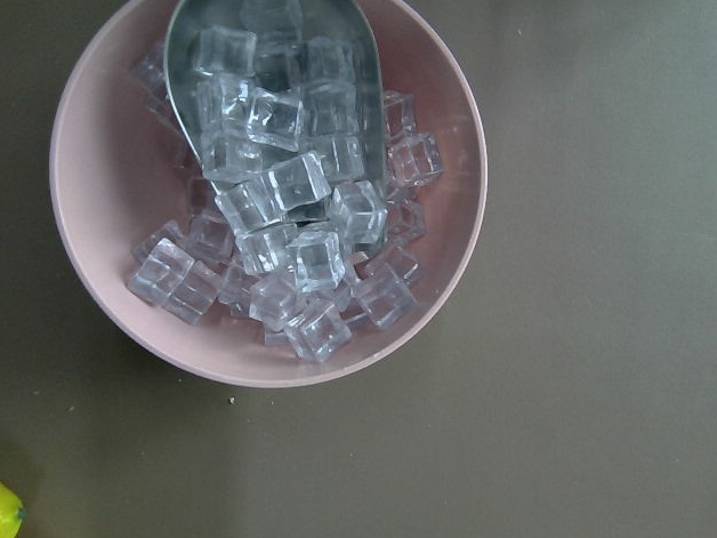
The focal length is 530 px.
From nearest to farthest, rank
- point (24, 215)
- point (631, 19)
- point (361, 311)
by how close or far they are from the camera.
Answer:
point (361, 311) → point (24, 215) → point (631, 19)

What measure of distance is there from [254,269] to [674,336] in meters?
0.29

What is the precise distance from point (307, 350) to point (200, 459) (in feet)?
0.43

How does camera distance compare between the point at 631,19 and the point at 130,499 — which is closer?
the point at 130,499

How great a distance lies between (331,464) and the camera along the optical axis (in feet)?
1.12

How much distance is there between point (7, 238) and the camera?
0.33 m

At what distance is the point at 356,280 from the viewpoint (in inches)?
10.85

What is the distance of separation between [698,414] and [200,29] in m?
0.39

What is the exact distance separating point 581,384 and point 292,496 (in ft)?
0.67

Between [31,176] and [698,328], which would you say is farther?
[698,328]

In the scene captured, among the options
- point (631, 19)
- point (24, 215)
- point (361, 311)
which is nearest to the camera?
point (361, 311)

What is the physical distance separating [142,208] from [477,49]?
0.23m

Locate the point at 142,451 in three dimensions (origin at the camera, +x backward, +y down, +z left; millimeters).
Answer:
(-334, 115, 137)

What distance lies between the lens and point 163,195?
310 mm

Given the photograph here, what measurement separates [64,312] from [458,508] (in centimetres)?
28.3

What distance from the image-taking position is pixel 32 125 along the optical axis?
0.33m

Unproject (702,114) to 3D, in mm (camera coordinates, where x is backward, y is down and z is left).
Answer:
(-360, -106, -236)

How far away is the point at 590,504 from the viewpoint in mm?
356

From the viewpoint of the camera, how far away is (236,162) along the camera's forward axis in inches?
9.95

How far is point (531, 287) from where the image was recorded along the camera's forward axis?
352 mm

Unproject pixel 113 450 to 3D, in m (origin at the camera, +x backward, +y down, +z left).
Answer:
(-0.332, 0.114, 0.154)

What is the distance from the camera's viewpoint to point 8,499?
30.5cm

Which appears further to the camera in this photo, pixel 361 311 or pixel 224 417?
pixel 224 417
